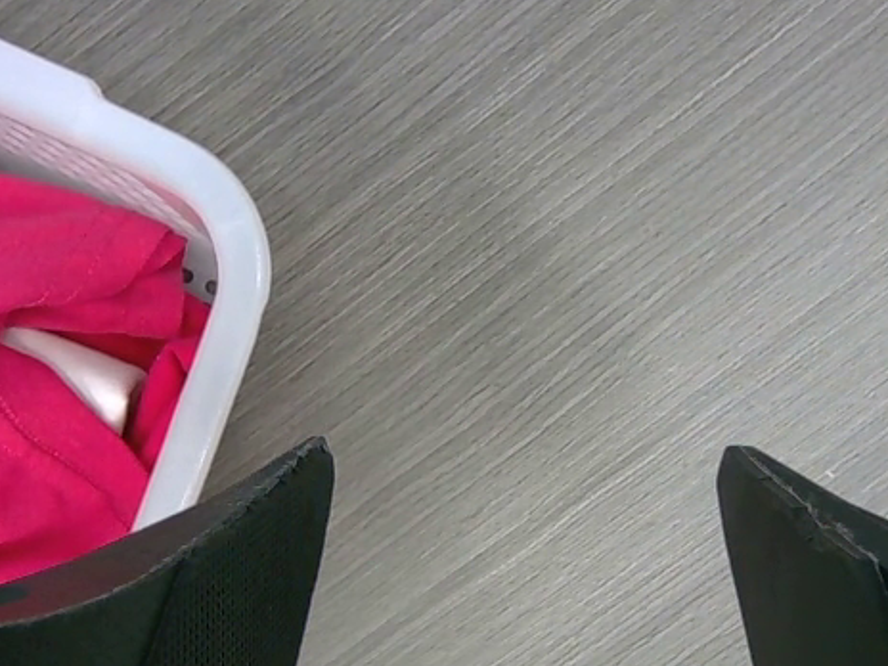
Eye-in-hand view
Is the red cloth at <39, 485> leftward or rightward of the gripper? left
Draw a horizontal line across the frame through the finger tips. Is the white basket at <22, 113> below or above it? above
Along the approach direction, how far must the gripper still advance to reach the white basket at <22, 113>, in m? 0.094 metres
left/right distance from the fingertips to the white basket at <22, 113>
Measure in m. left 0.133 metres
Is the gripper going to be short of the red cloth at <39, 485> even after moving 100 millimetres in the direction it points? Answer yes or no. no
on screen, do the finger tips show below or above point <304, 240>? below
